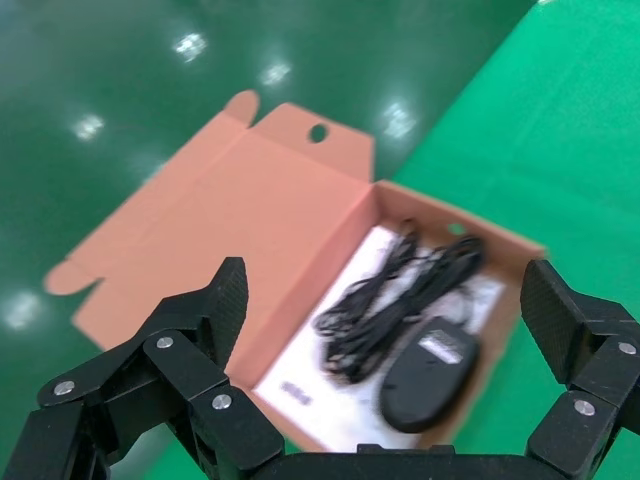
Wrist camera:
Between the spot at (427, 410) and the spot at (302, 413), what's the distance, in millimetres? 115
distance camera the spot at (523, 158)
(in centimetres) 40.4
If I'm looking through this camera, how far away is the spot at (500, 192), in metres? 0.393
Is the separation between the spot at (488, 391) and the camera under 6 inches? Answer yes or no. No
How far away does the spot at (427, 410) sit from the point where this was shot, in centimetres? 30.6
